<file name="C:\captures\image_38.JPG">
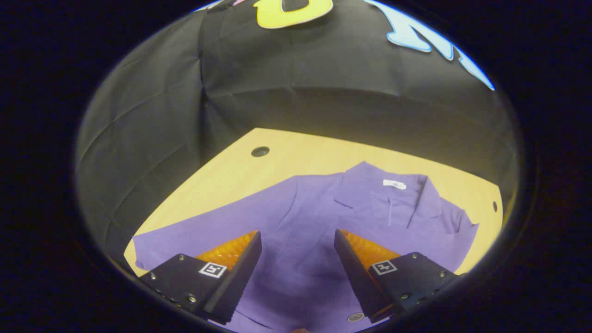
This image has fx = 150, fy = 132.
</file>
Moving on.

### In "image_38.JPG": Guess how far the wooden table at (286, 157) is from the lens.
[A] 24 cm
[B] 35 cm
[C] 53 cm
[B]

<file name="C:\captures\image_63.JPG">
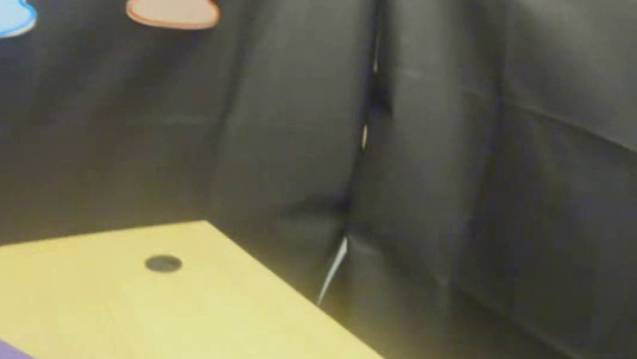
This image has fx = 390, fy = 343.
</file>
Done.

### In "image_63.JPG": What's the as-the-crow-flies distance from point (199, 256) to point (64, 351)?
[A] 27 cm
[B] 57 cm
[A]

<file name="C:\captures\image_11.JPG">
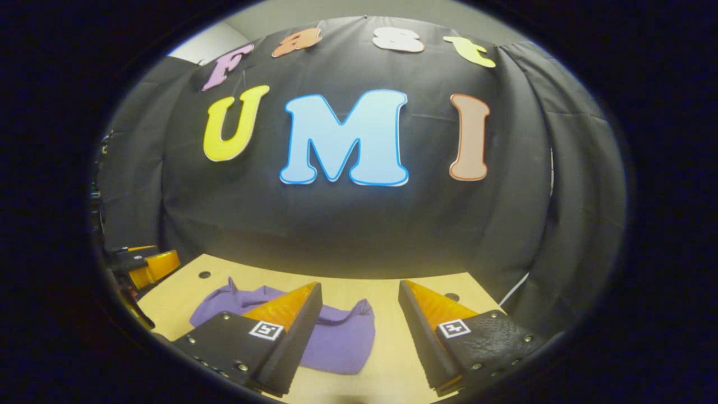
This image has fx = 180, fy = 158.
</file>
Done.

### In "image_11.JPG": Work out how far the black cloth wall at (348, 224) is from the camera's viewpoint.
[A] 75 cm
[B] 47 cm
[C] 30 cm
[B]

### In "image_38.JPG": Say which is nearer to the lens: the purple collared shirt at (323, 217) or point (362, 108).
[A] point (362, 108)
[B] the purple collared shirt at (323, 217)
[B]

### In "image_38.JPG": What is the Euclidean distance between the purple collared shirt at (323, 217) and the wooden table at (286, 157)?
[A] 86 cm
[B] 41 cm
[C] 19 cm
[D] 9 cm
[C]

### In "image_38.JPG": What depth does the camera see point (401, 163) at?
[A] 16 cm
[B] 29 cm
[B]

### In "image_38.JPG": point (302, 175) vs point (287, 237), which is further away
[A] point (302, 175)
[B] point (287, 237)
[A]

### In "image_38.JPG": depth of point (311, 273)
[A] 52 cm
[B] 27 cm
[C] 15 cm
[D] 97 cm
[C]

